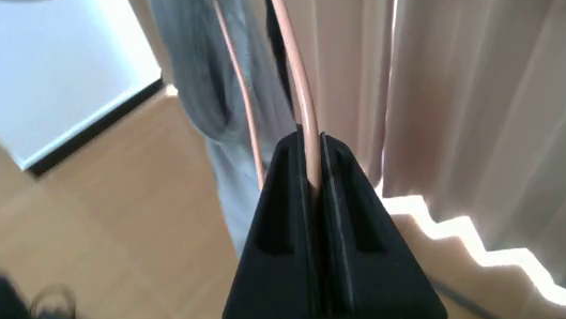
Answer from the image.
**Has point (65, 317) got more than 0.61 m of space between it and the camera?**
yes

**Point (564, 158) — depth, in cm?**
72.4

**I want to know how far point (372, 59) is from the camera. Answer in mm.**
812

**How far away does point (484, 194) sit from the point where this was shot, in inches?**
36.7

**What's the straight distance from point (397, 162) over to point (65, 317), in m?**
1.238

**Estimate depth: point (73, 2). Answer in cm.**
151.1

